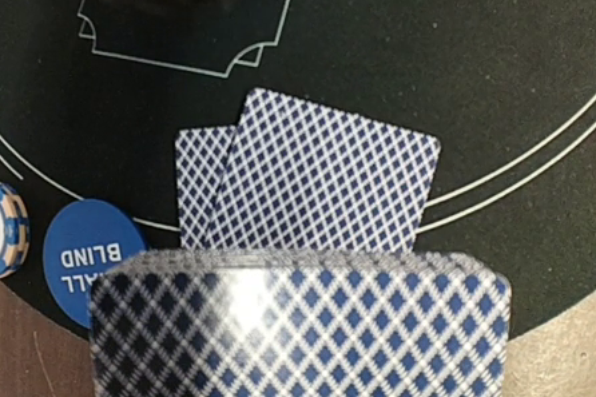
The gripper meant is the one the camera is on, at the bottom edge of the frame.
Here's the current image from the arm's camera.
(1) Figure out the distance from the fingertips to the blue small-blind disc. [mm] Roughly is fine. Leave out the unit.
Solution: 94
